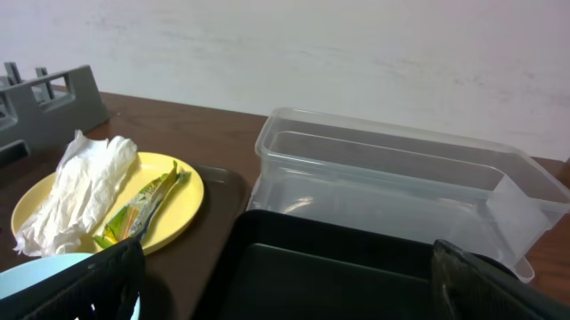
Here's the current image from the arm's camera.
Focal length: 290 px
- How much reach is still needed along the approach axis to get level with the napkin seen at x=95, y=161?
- approx. 0.245 metres
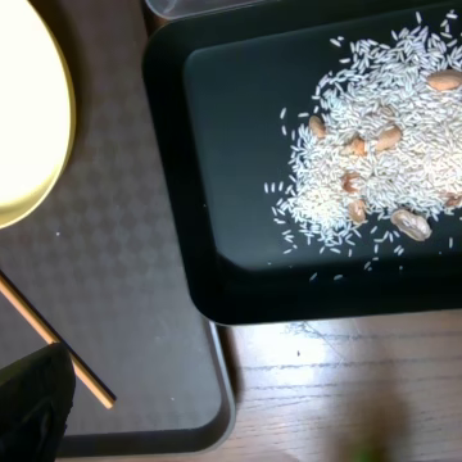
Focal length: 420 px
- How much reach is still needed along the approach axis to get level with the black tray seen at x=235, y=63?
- approx. 0.214 metres
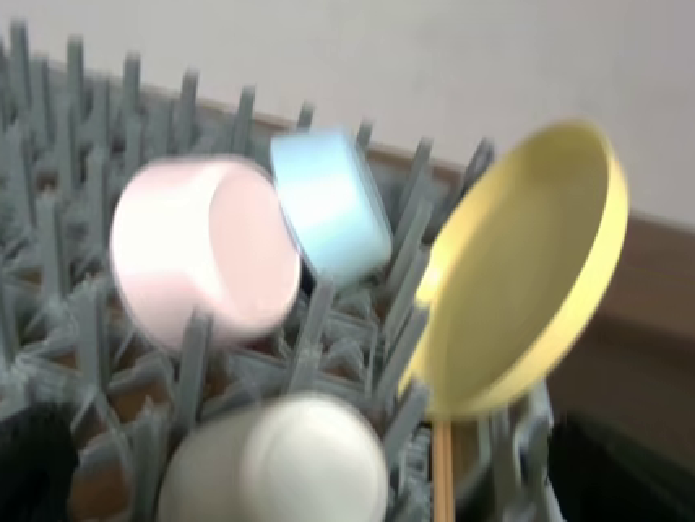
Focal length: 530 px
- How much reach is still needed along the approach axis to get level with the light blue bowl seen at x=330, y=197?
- approx. 0.222 metres
